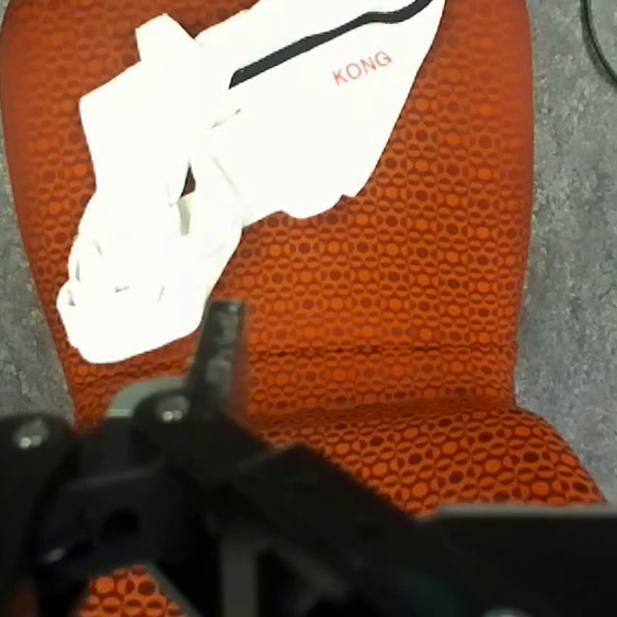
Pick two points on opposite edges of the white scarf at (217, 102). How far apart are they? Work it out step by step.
Actual size ≈ 23.6 cm
Edge pixels: (149, 20), (312, 216)
Apparent size = √((312 - 149)² + (216 - 20)²) = 255 px
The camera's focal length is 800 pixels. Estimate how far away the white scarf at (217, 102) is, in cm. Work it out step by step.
Distance from the camera = focal length × actual size / apparent size = 800 × 23.6 / 255 = 74.0 cm
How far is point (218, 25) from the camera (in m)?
0.704
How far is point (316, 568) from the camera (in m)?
0.081
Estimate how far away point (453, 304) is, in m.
0.801
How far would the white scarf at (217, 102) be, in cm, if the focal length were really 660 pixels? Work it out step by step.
Distance from the camera = focal length × actual size / apparent size = 660 × 23.6 / 255 = 61.1 cm
